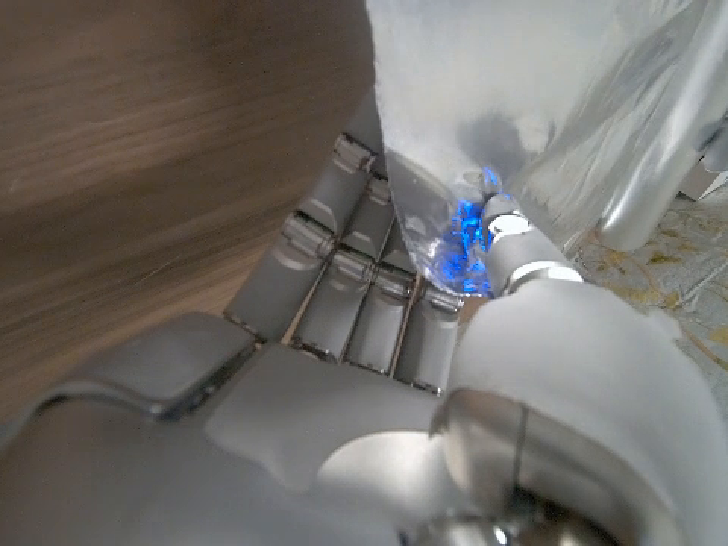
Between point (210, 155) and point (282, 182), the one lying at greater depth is point (282, 182).
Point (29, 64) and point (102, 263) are 9.4 cm apart.
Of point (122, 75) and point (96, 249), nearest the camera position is point (122, 75).
